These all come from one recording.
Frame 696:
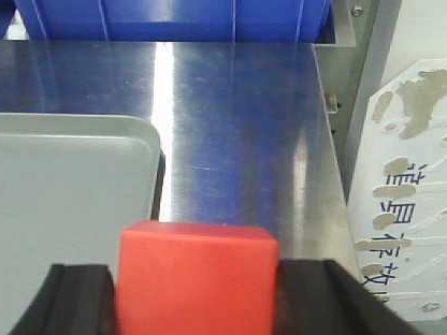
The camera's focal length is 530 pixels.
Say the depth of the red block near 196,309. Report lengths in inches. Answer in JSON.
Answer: {"value_in": 4.2}
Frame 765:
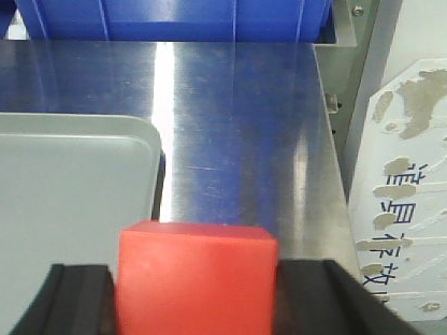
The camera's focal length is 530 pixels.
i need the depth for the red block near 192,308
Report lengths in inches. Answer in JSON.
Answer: {"value_in": 4.2}
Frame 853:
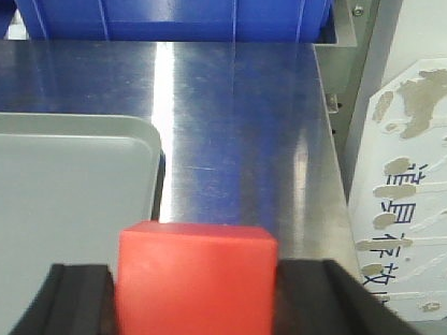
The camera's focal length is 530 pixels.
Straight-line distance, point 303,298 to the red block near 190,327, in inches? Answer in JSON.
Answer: {"value_in": 0.9}
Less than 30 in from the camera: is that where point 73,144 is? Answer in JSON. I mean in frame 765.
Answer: {"value": true}
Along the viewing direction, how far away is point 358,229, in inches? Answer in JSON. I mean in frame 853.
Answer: {"value_in": 40.9}
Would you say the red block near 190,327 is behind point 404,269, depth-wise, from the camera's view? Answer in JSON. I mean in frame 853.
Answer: {"value": false}
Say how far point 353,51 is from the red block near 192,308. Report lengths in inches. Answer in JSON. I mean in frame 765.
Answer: {"value_in": 20.3}
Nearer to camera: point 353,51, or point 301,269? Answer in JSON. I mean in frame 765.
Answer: {"value": "point 301,269"}
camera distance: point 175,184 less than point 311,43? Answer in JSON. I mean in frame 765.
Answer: {"value": true}
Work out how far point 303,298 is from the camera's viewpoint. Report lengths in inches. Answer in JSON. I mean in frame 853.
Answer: {"value_in": 4.0}
